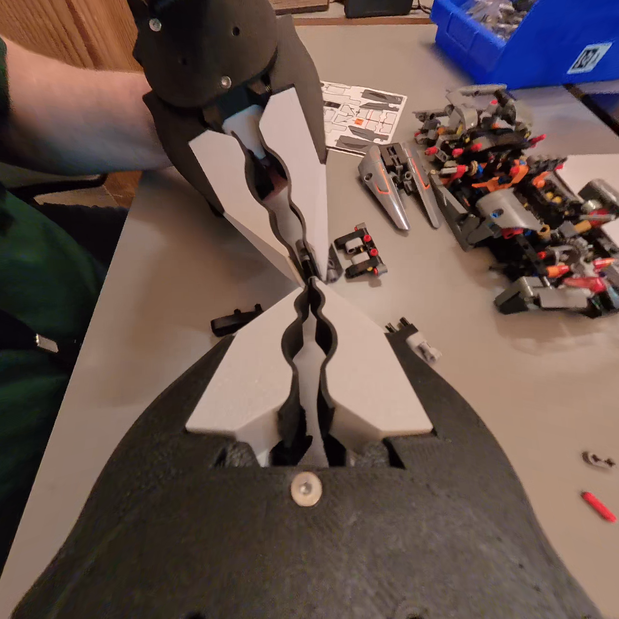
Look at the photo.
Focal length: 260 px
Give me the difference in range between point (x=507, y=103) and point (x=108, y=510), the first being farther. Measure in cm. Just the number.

21.4

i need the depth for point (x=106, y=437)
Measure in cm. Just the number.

16.5

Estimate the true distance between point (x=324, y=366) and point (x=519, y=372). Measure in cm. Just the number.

18.3

